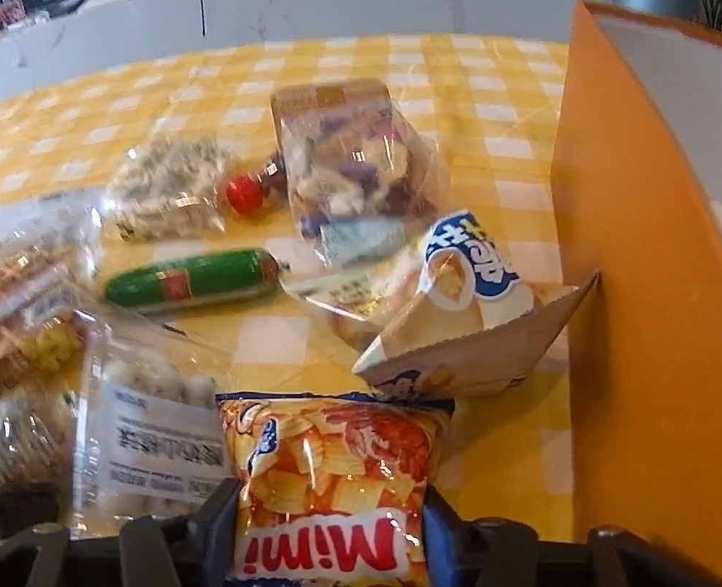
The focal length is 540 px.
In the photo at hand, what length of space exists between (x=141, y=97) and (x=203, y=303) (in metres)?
0.312

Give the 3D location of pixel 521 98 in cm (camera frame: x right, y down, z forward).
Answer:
(12.6, -15.6, 39.5)

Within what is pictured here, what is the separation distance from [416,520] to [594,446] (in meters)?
0.084

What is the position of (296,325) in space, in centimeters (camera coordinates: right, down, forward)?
(-2.8, 1.4, 23.3)

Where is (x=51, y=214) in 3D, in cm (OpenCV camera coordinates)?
(-19.4, -5.6, 30.2)

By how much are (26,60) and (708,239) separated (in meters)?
1.894

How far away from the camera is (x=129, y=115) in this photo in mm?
423

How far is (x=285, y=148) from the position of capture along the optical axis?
0.260 m

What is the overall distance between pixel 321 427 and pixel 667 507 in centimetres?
8.2

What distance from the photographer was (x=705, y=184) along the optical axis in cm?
29.1

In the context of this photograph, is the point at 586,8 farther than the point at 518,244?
No

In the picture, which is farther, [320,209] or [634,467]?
[320,209]

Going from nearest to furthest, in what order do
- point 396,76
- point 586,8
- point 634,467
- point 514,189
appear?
point 634,467 < point 586,8 < point 514,189 < point 396,76

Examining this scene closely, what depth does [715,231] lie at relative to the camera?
9.6 centimetres

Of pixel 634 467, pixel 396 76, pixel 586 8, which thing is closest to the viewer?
pixel 634 467

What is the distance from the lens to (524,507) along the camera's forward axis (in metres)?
0.170

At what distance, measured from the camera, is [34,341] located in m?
0.203

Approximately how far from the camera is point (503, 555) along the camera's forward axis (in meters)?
0.077

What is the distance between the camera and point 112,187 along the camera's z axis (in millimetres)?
297

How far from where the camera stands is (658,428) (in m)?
0.113

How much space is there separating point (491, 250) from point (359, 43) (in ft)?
1.325

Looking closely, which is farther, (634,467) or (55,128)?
(55,128)

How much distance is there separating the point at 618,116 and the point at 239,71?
1.265ft
